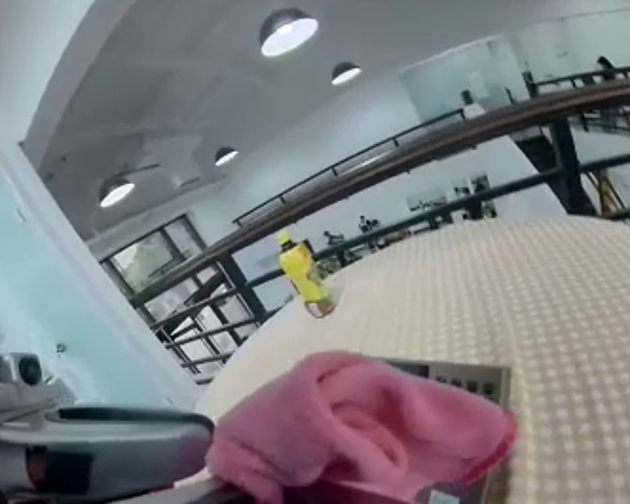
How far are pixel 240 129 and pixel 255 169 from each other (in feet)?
3.57

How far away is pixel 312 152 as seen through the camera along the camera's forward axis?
265.28 inches

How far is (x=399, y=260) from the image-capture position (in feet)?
2.59

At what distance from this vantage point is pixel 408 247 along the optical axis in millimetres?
846

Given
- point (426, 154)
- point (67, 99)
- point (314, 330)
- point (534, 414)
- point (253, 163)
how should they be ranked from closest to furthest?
point (534, 414) → point (314, 330) → point (426, 154) → point (67, 99) → point (253, 163)

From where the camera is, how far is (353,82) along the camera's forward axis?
6.10 metres

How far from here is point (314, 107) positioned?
20.879 ft

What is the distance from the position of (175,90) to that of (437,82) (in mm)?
5115

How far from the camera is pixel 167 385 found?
1529 mm

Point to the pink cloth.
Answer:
(357, 412)

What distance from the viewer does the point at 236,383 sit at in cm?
61.4

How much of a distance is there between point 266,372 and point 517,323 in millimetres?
494

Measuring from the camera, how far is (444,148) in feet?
2.97

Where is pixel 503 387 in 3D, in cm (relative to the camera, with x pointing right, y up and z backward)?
(15.8, -10.0, -19.8)

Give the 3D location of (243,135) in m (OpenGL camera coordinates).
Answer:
(-1.504, 2.639, -6.314)

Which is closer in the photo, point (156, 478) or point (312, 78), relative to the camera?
point (156, 478)

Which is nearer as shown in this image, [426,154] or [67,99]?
[426,154]

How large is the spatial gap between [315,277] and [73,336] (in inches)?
76.05
